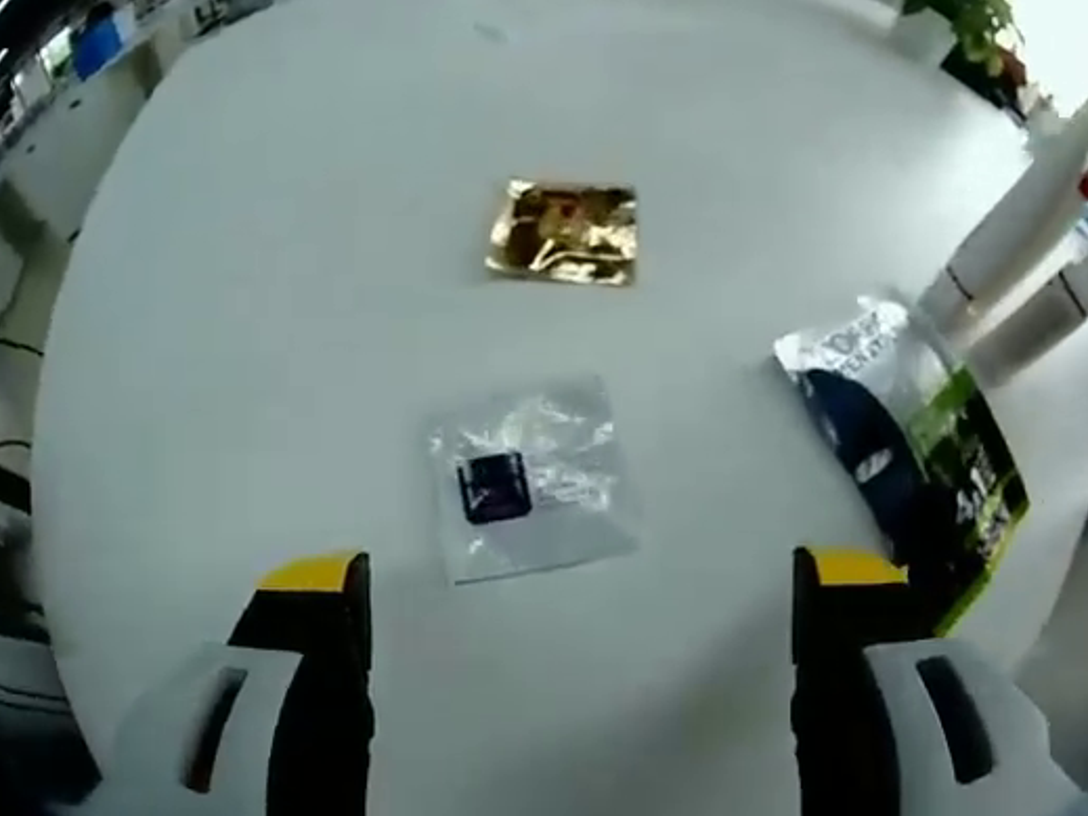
- Wider than 4.2 inches? I mean the gold foil packet.
- No
- Could you estimate how far the gold foil packet is from the camera? Tell me briefly.
- It's roughly 7.6 inches from the lens.
